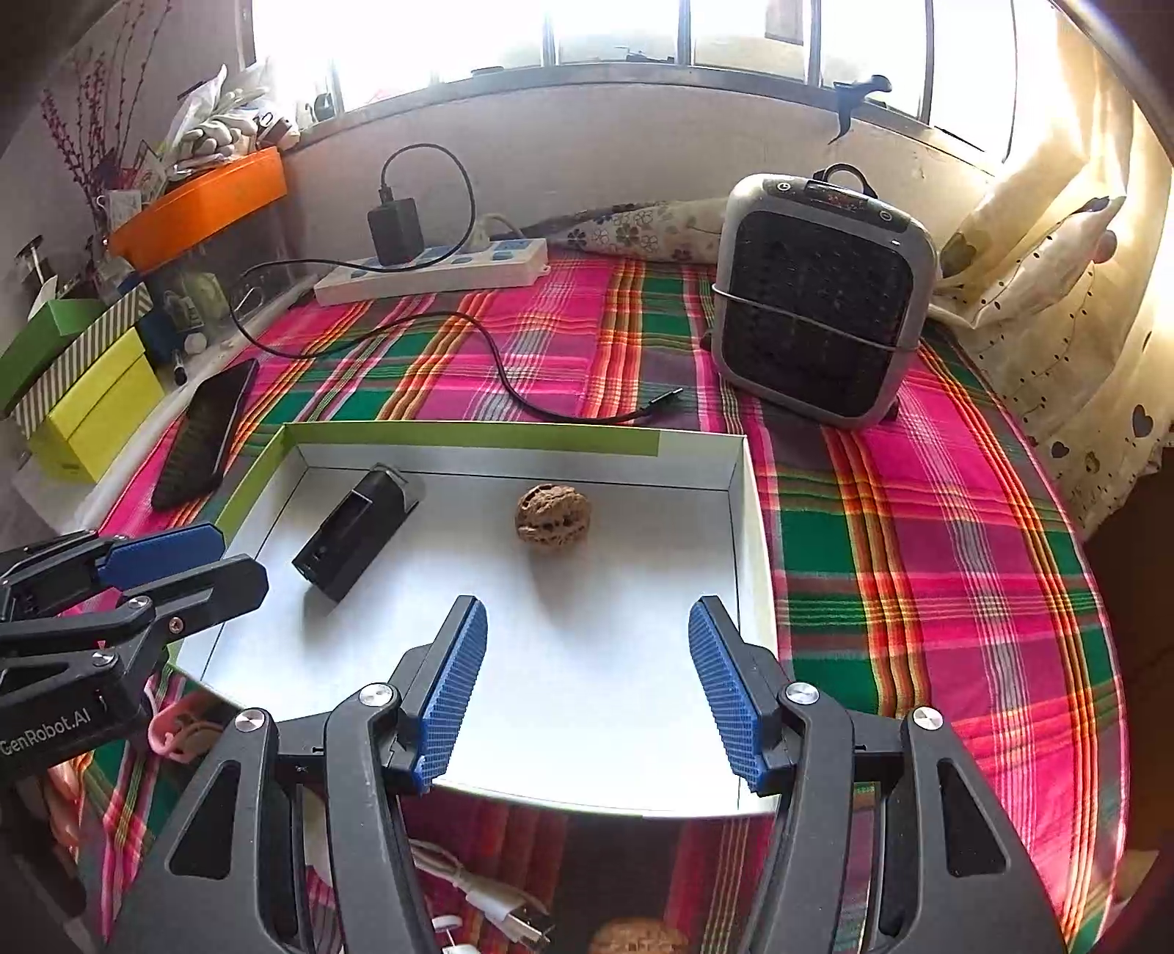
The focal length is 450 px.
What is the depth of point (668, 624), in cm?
16.6
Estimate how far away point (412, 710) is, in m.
0.07
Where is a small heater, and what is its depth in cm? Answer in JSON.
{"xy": [822, 301], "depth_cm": 18.8}
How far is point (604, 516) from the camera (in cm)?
20.1
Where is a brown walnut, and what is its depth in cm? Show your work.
Location: (552, 512)
Edges: (516, 512), (589, 519)
Apparent size = √((589 − 516)² + (519 − 512)²) = 73 px
Real size ≈ 2.9 cm
Distance from the camera = focal length × real size ÷ apparent size = 450 × 2.9 ÷ 73 = 17.9 cm
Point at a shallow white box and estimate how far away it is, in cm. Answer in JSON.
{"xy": [353, 654], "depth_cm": 15.9}
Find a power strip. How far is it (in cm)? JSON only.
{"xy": [434, 276], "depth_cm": 37.7}
